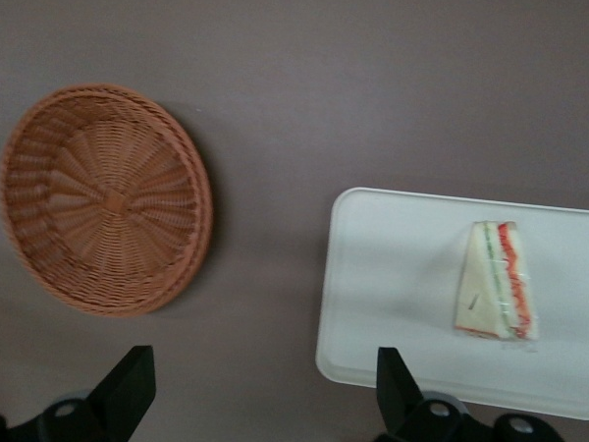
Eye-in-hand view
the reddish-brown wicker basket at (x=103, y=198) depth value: 20 inches
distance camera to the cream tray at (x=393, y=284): 19 inches
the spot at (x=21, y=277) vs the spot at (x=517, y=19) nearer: the spot at (x=517, y=19)
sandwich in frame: yes
